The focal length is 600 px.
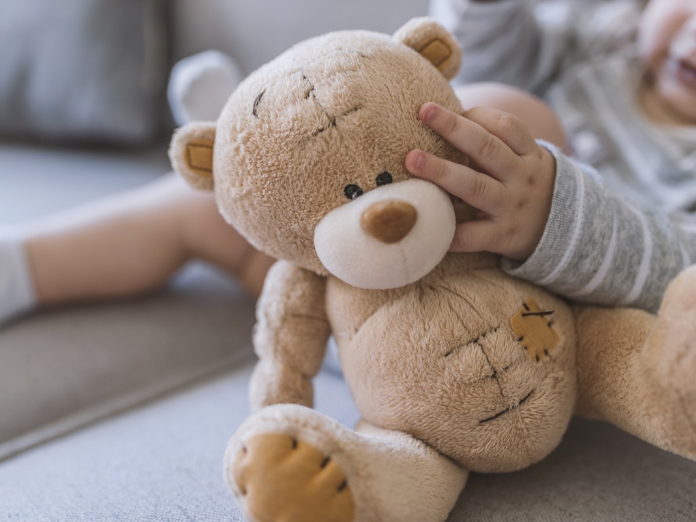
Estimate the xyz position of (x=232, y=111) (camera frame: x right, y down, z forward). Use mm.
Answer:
(-77, -101, 403)

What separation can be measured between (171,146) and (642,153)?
1.92ft

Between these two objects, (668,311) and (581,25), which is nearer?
(668,311)

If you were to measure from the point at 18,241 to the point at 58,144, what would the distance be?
0.49 m

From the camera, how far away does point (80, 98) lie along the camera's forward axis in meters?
1.06

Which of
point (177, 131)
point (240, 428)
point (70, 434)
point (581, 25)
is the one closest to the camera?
point (240, 428)

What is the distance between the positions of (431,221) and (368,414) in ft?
0.48

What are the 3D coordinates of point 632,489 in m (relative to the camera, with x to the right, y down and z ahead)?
(0.21, 0.17, 0.45)

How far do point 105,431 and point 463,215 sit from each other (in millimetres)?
432

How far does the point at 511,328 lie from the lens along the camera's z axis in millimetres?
396

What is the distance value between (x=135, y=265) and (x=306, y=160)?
1.51 feet

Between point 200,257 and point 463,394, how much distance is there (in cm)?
49

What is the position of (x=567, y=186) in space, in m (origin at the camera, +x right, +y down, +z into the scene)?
(0.15, -0.05, 0.43)

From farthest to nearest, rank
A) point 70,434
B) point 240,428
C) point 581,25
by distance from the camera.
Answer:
point 581,25 > point 70,434 > point 240,428

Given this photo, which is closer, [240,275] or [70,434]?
[70,434]

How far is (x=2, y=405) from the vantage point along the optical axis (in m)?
0.62

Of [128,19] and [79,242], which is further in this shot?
[128,19]

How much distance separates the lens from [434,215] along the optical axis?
364 mm

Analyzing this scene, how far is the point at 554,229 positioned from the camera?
42 centimetres

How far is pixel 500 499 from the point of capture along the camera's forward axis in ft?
1.43

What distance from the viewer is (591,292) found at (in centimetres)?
45

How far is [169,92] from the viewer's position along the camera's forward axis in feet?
3.50

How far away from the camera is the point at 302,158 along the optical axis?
0.37 meters
